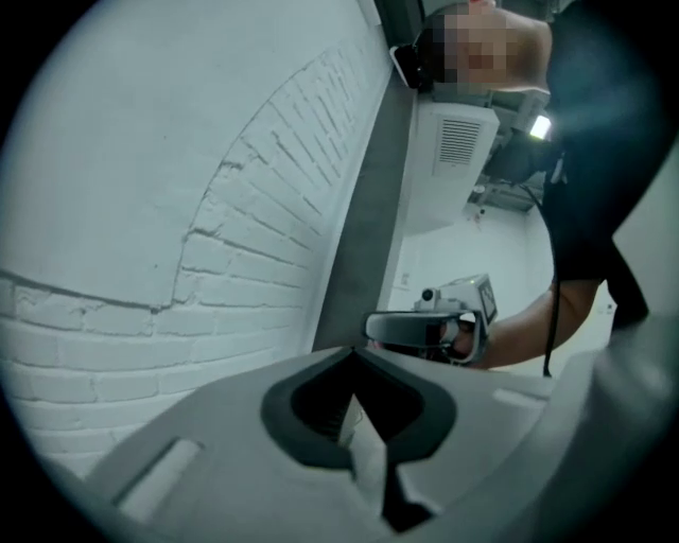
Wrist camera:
Depth-wise, the surface at 479,233 exceeds the surface at 314,179 by 186 centimetres.
Straight-line distance, the surface at 488,251 to the surface at 412,278: 151 centimetres.
Measured from the camera, the surface at 446,281 is 232 centimetres away.
The depth of the surface at 479,205 is 234 centimetres.
As far as I can tell, the surface at 488,251 is 220 centimetres from the camera.
